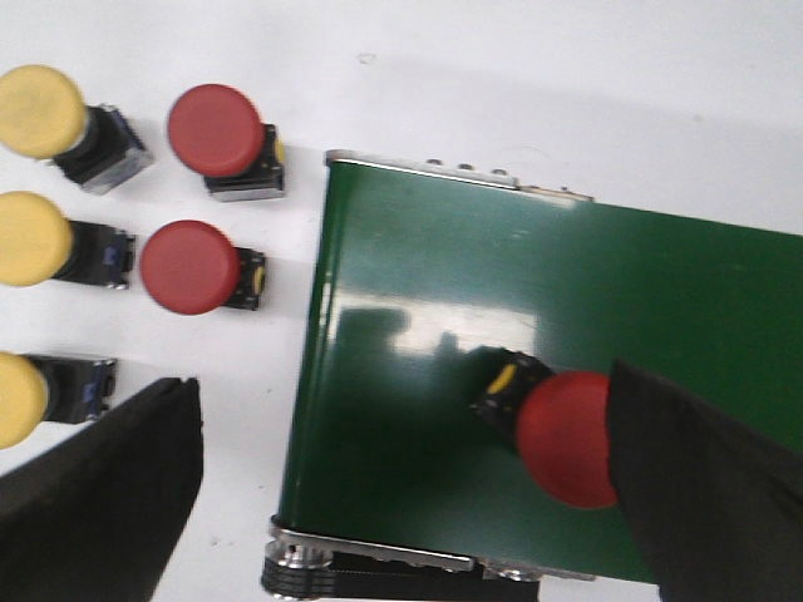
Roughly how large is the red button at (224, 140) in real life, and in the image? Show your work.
Real size ≈ 3.8 cm
Opposite edges: (181, 96), (249, 165)
Apparent size = √((249 - 181)² + (165 - 96)²) = 97 px
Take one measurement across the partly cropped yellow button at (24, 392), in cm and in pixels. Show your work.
Real size ≈ 3.0 cm
Opposite edges: (24, 358), (24, 438)
Apparent size = 438 - 358 = 80 px
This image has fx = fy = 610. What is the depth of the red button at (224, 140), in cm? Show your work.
Distance from the camera = focal length × real size / apparent size = 610 × 3.8 / 97 = 23.9 cm
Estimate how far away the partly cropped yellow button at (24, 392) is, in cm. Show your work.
Distance from the camera = focal length × real size / apparent size = 610 × 3.0 / 80 = 22.9 cm
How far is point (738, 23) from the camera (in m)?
0.34
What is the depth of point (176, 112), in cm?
24.7
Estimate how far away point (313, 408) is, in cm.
24.6
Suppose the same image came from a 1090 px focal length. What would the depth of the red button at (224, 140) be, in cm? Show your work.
Distance from the camera = focal length × real size / apparent size = 1090 × 3.8 / 97 = 42.7 cm
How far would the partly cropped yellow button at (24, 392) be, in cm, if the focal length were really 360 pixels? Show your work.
Distance from the camera = focal length × real size / apparent size = 360 × 3.0 / 80 = 13.5 cm
